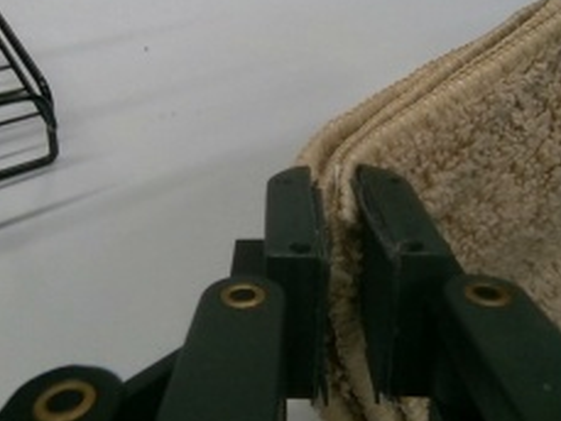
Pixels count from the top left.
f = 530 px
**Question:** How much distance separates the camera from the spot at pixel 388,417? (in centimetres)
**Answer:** The z-distance from the camera to the spot at pixel 388,417 is 9.3 cm.

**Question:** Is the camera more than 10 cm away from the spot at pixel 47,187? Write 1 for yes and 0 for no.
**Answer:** 1

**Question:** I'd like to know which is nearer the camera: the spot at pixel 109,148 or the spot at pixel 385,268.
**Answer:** In this photo, of the spot at pixel 109,148 and the spot at pixel 385,268, the one closer to the camera is the spot at pixel 385,268.

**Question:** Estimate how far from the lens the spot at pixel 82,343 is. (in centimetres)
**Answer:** The image puts the spot at pixel 82,343 at a depth of 20.2 cm.

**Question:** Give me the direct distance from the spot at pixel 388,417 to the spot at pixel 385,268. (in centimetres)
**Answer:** The vector from the spot at pixel 388,417 to the spot at pixel 385,268 has a length of 3.1 cm.

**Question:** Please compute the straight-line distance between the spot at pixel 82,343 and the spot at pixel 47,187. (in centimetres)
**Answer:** The straight-line distance between the spot at pixel 82,343 and the spot at pixel 47,187 is 8.2 cm.

